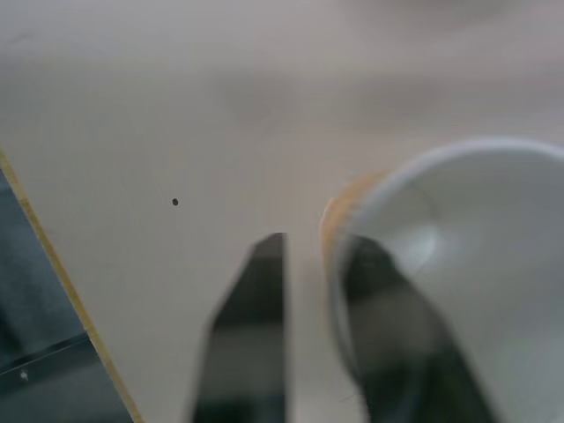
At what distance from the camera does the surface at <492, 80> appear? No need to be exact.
7 in

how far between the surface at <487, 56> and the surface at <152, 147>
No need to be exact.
7 in

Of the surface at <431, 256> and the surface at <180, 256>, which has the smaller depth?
The surface at <431, 256>

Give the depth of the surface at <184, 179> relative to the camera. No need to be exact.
7 in

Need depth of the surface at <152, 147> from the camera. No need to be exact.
6 in

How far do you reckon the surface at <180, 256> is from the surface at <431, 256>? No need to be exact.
5 in

